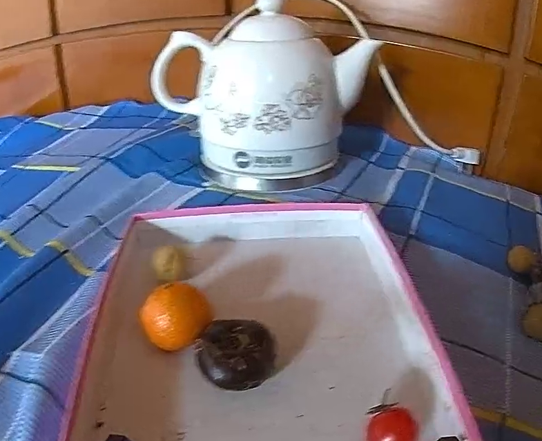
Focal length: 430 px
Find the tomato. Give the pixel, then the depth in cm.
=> x=392, y=433, 17 centimeters
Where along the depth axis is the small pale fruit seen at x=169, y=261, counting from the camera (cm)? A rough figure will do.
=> 28 centimeters
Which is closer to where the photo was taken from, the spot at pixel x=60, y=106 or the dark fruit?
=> the dark fruit
